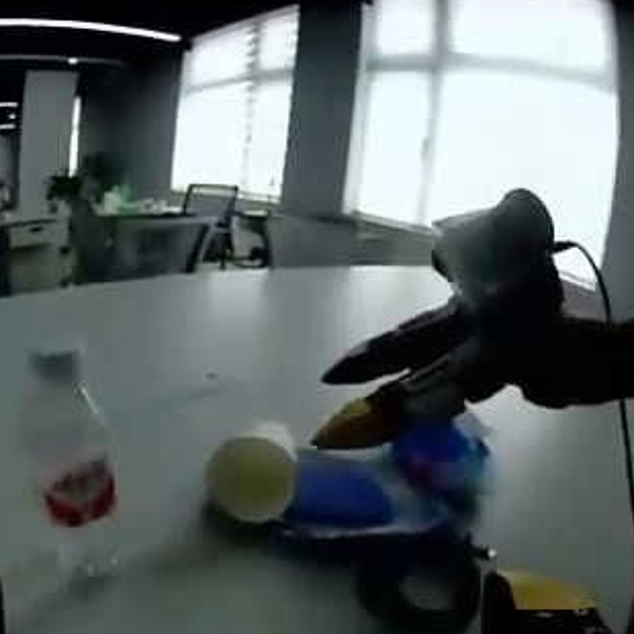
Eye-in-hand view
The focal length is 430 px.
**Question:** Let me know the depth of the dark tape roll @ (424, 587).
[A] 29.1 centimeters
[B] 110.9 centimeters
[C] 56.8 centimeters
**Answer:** A

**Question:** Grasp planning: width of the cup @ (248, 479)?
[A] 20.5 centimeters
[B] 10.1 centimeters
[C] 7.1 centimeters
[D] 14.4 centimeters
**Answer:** C

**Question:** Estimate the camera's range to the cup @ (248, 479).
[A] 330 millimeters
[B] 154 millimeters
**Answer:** A

